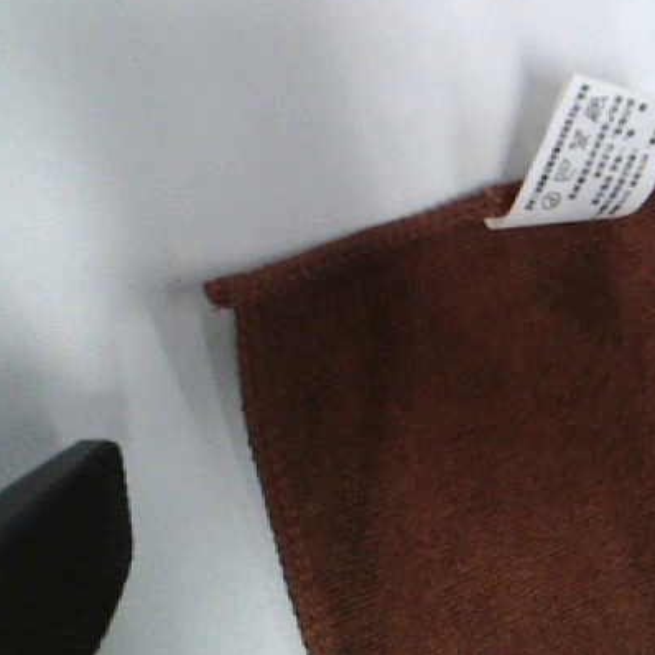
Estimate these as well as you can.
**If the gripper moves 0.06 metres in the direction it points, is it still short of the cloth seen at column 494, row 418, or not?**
No.

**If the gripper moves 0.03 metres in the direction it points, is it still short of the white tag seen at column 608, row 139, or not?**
Yes.

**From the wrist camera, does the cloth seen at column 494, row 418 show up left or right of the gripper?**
right

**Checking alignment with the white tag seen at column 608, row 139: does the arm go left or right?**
right

